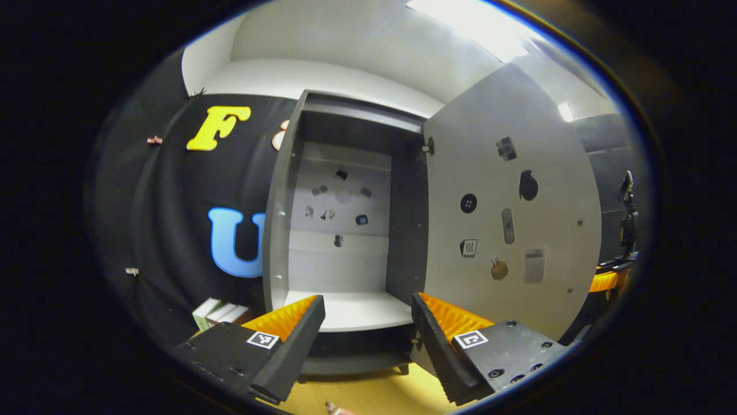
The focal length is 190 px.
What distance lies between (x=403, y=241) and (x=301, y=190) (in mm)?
409

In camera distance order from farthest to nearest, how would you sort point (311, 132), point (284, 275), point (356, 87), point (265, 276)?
1. point (356, 87)
2. point (311, 132)
3. point (284, 275)
4. point (265, 276)

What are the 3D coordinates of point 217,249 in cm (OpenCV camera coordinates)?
(-61.4, 18.2, 56.0)

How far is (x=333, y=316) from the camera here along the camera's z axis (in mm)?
388

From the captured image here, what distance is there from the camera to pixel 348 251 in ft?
2.120

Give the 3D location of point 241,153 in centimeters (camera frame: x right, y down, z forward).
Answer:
(-56.6, -29.0, 65.4)

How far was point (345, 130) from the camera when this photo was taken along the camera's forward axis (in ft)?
1.779

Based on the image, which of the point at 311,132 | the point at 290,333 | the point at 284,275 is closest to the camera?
the point at 290,333

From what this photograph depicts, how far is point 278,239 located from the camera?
382 mm

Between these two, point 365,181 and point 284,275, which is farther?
point 365,181

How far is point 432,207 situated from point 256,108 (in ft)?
3.228

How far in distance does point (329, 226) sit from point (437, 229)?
38.1 centimetres

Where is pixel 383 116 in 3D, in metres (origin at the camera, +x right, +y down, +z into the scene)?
(0.048, -0.316, 0.483)

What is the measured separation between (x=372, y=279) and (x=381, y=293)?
71 mm

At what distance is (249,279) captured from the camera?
0.602m

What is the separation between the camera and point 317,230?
2.068 feet

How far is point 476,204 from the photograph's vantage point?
30.4cm

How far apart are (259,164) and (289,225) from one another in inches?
15.49

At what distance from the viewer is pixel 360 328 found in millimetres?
334

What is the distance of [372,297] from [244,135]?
3.144 ft

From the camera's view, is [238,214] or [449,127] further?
[238,214]

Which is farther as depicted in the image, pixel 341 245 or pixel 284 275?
pixel 341 245

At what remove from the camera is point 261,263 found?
2.109 ft
